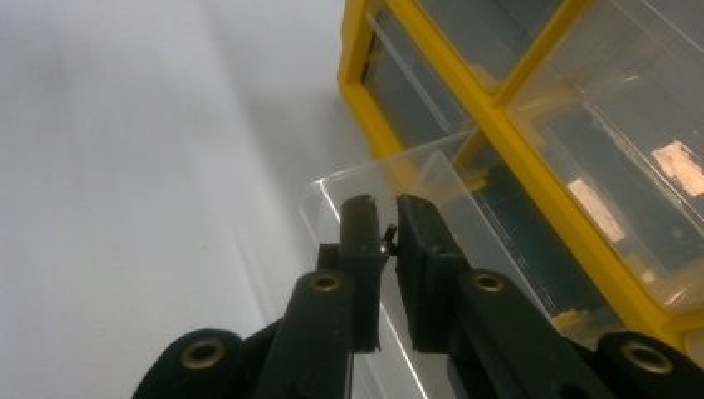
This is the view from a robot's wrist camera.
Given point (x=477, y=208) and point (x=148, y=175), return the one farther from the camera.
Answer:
point (x=148, y=175)
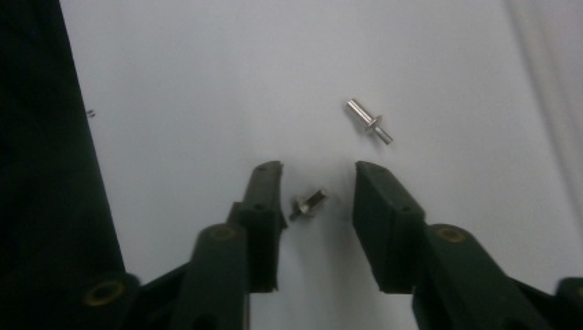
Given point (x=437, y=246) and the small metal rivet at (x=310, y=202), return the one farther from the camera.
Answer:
the small metal rivet at (x=310, y=202)
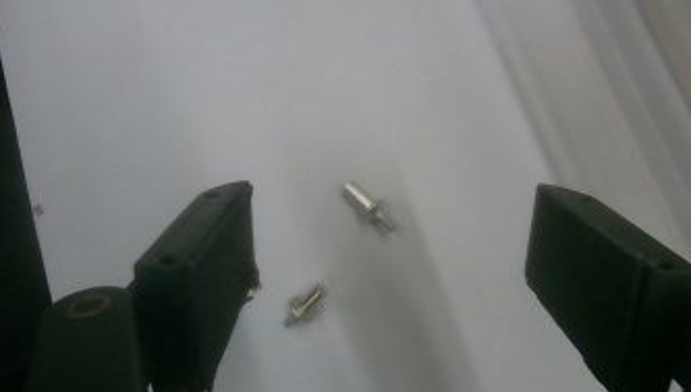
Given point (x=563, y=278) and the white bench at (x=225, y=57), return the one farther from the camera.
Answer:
the white bench at (x=225, y=57)
